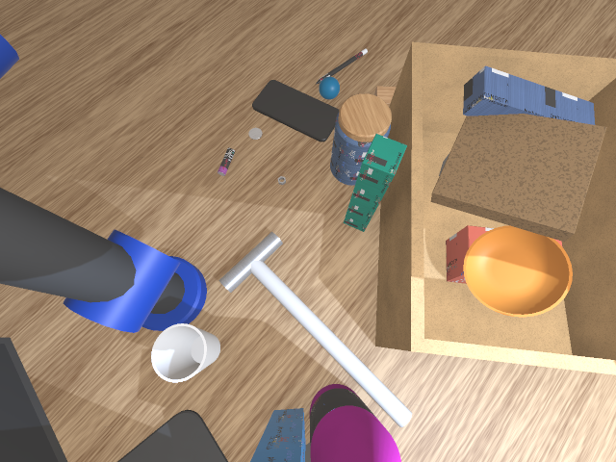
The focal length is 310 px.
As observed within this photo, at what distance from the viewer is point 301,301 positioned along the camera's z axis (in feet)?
1.536

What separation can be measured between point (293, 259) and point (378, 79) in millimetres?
402

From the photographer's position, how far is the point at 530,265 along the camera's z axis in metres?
0.397

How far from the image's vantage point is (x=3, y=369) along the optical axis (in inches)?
12.54

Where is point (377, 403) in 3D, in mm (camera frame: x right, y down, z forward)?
(95, 236, 429)

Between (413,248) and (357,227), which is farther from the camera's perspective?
(357,227)

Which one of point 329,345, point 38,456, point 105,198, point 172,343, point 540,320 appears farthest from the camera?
point 105,198

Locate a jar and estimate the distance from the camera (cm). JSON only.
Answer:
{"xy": [357, 134], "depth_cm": 41.7}

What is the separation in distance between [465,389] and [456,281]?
0.500ft

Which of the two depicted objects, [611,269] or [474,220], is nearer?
[611,269]

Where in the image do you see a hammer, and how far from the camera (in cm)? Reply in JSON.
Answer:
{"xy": [314, 325], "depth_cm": 45.1}

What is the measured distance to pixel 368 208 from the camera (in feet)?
1.433

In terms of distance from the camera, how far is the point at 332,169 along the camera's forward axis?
0.541 meters

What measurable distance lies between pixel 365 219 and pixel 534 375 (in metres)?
0.331

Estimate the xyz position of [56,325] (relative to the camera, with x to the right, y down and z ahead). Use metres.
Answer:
(-0.381, 0.143, 0.475)

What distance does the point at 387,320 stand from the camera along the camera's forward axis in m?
0.410

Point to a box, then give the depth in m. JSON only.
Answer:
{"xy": [521, 98], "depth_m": 0.414}

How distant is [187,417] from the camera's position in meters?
0.428

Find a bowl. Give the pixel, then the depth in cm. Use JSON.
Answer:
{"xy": [517, 271], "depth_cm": 40.3}

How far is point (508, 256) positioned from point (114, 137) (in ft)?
2.221

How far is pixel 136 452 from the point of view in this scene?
41.4 centimetres
